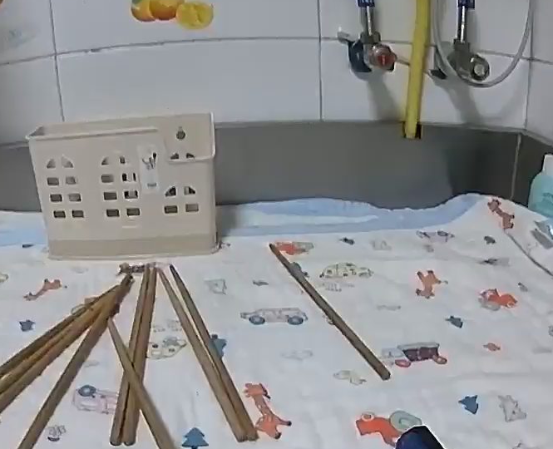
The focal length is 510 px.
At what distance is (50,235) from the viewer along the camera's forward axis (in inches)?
20.82

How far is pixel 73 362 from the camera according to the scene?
0.361m

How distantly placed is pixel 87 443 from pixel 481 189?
632 mm

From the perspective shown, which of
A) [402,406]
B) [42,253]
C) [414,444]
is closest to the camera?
[414,444]

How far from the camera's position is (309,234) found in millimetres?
603

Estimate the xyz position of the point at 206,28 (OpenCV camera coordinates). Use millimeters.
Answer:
(-78, -244, 600)

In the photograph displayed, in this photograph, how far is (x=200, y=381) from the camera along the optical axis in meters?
0.356

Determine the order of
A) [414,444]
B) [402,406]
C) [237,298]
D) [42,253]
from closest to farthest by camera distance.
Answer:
[414,444] < [402,406] < [237,298] < [42,253]

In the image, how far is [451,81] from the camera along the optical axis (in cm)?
67.3

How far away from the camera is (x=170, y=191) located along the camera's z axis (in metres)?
0.519

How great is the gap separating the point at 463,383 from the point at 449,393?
0.019 m

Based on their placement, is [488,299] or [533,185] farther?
[533,185]

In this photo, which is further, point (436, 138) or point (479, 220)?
point (436, 138)

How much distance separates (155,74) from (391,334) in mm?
419

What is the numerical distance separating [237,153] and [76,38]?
251 mm

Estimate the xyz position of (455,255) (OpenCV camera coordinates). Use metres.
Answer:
(0.205, 0.030, 0.559)

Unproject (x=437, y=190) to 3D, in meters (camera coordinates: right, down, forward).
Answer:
(0.231, -0.051, 0.705)

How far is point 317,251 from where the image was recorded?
0.560 meters

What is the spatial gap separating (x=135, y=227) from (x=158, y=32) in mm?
251

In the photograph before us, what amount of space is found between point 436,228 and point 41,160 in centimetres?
47.2

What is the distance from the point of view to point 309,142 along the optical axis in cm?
65.2

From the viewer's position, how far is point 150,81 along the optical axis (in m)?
0.612

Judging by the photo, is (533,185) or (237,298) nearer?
(237,298)
